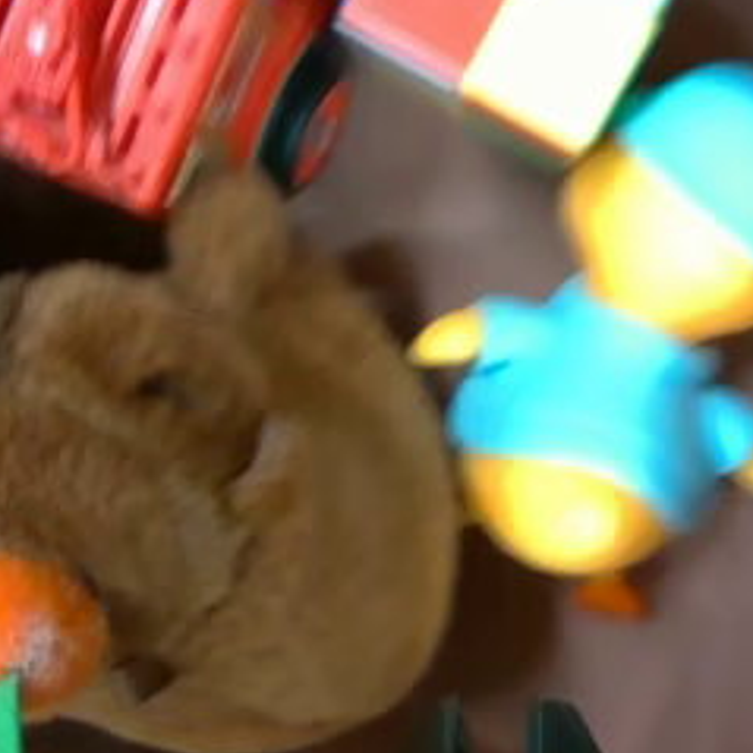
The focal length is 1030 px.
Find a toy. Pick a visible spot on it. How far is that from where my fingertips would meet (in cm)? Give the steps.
Where the fingertips would meet: pixel (501, 744), depth ≈ 9.5 cm
Toy: pixel (146, 496), depth ≈ 13.4 cm
Ahead = object depth − fingertip depth = 13.4 − 9.5 = 3.9 cm
Right of the fingertips ≈ -4.7 cm
Down from the fingertips ≈ -1.8 cm
Distance = √(ahead² + right² + down²) = √(3.9² + (-4.7)² + (-1.8)²) = 6.4 cm
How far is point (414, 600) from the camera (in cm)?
18.5
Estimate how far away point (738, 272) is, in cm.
18.7
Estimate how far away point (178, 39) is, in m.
0.16
